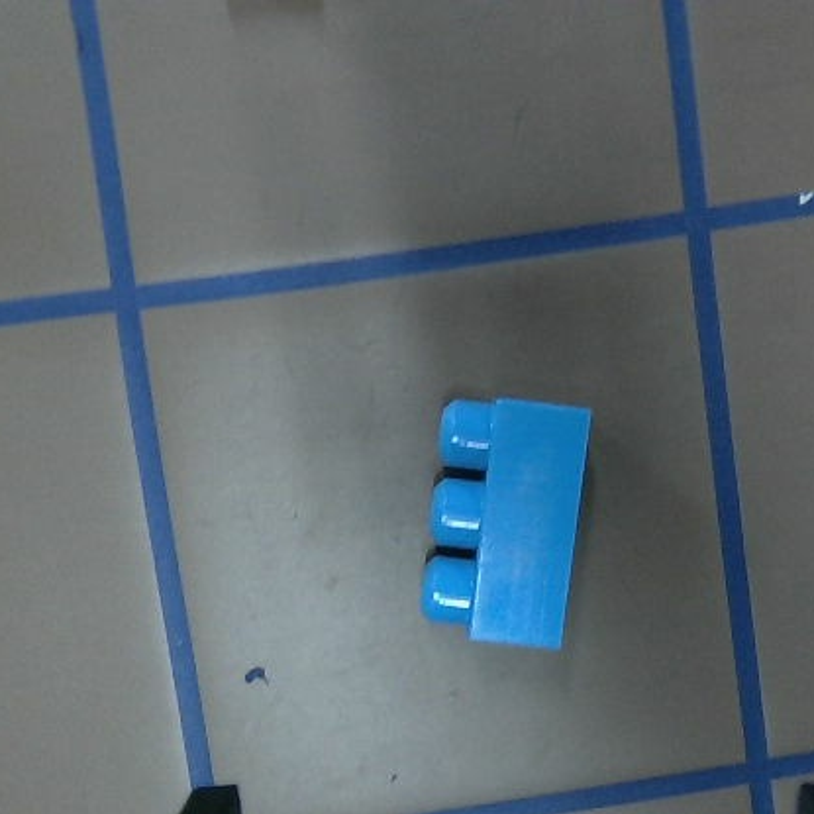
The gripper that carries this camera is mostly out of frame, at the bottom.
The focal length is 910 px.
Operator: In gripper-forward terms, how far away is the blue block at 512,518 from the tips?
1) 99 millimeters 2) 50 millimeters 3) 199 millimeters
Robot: 3) 199 millimeters
